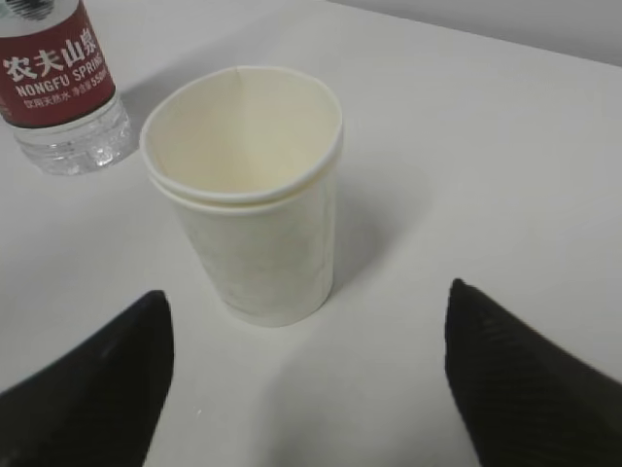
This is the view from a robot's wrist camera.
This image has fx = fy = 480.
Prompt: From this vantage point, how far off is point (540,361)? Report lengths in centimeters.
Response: 8.3 centimeters

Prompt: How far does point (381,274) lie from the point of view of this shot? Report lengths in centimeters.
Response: 21.8 centimeters

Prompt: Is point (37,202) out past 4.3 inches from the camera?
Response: yep

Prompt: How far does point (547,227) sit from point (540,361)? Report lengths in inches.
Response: 6.6 inches

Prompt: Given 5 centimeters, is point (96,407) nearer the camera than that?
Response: nope

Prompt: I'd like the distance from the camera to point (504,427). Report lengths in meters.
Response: 0.090 meters

